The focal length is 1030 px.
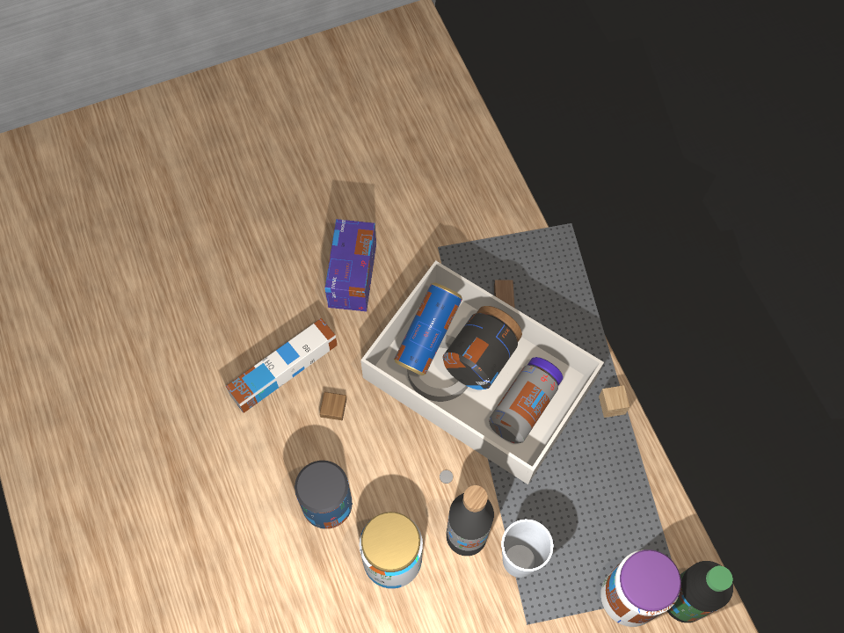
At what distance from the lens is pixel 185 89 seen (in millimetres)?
1813

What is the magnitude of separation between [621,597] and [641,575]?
4.0 cm

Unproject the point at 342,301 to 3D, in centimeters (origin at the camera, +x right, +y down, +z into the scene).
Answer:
(-12.4, -2.4, 161.7)

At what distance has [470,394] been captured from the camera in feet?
5.208

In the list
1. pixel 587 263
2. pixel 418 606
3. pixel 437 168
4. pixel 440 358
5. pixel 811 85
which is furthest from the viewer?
pixel 811 85

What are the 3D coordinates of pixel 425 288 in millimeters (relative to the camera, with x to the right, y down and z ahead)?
(5, -43, 1617)

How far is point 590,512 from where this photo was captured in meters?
1.518

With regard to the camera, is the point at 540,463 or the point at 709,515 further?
the point at 709,515

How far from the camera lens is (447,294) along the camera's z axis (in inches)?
60.23

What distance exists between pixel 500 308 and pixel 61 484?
70.7 centimetres

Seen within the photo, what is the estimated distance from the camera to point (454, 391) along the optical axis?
1.564m

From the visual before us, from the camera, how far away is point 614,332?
2.296 meters

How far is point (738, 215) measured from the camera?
241.8 cm

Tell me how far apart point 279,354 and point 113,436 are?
27.7cm

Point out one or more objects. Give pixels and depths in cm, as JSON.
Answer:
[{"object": "jar", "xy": [391, 549], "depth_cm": 136.5}, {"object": "can", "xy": [323, 494], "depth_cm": 141.5}]

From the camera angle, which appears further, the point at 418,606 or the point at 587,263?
the point at 587,263

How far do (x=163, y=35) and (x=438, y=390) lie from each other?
75.3cm

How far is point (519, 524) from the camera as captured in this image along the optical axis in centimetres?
140.7
